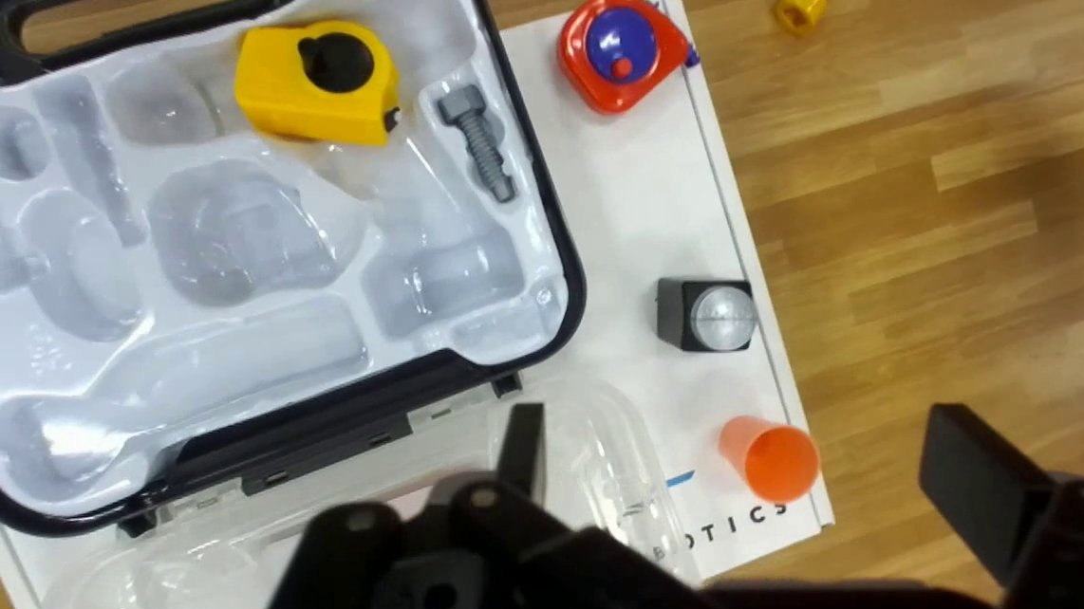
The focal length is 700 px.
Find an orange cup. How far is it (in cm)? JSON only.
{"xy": [759, 457], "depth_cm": 35.3}
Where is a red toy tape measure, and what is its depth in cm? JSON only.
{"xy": [616, 55], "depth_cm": 33.7}
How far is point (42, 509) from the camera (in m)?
0.298
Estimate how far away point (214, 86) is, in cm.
31.0
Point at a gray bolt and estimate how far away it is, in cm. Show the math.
Position in the image: (477, 141)
Endpoints: (455, 89), (503, 202)
Size in the image = sqrt((503 - 455)**2 + (202 - 89)**2) = 123 px
Actual size ~ 5.2 cm
Depth = focal length * actual size / size in the image = 700 * 5.2 / 123 = 29.6 cm
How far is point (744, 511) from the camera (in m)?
0.403
